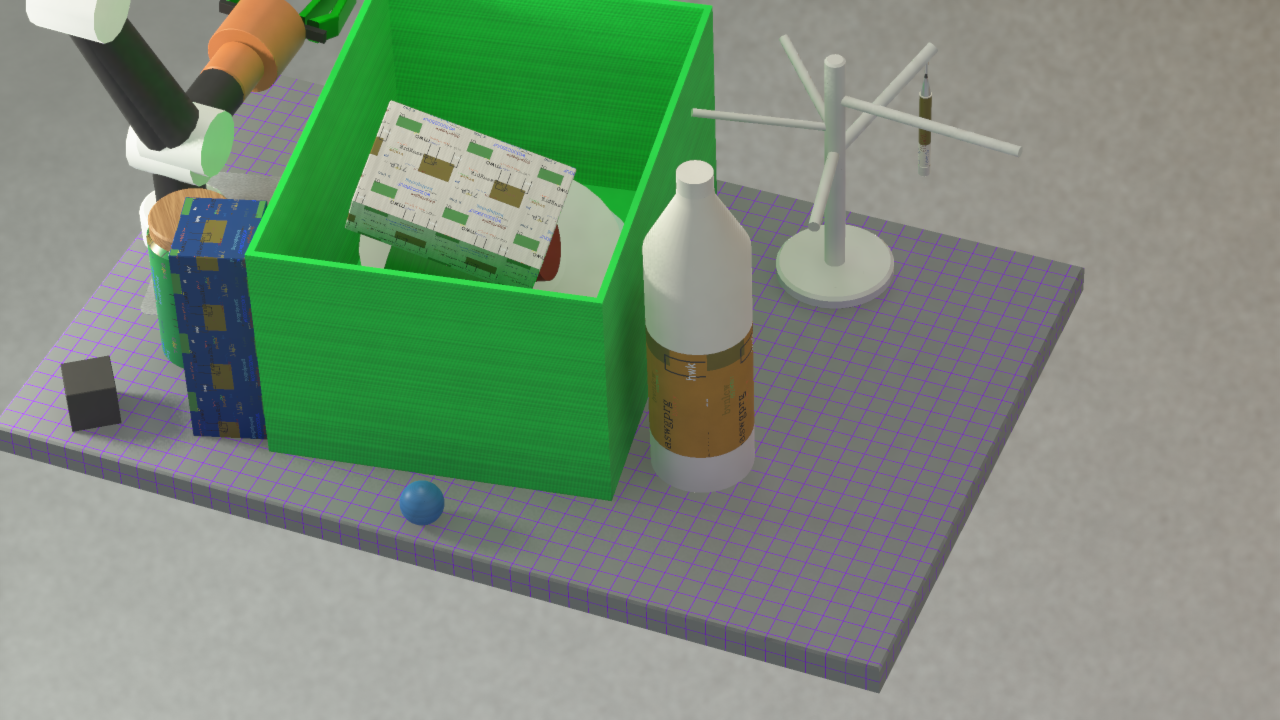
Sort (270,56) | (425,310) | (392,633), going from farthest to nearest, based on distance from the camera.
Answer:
(392,633) > (270,56) > (425,310)

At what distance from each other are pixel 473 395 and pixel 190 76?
5.346 feet

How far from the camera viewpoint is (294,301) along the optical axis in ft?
11.26

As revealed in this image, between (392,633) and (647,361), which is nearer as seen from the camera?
(647,361)

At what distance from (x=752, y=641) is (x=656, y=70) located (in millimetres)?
579

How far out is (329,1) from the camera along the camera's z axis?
3.83 metres

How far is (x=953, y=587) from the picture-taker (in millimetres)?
4319

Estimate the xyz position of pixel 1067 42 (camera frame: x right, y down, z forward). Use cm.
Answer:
(50.9, -37.8, 499.0)

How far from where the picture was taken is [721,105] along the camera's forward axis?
16.144 feet

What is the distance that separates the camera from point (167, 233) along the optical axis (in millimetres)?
3542

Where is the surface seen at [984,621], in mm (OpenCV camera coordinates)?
(352, 267, 4282)

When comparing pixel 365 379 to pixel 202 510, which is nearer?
pixel 365 379

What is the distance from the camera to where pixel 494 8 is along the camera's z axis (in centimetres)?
369.2

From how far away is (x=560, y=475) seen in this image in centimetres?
349.4

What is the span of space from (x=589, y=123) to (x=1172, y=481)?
3.176ft

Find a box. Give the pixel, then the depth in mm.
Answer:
[459,197], 3415 mm

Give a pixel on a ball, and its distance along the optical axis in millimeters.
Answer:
(422, 502), 3460 millimeters

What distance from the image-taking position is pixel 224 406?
11.637 feet

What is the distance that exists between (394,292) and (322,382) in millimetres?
132
